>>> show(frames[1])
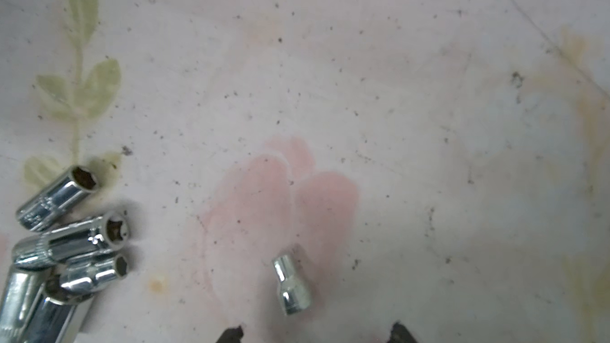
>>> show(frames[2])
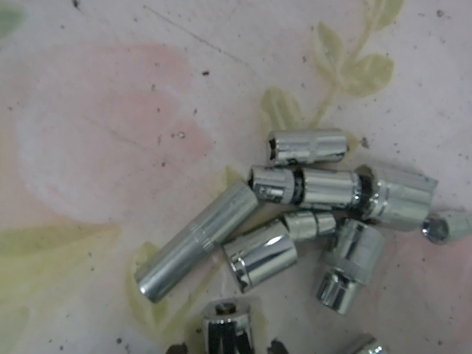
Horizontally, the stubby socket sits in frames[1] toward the left.
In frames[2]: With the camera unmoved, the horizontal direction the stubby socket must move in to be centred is left.
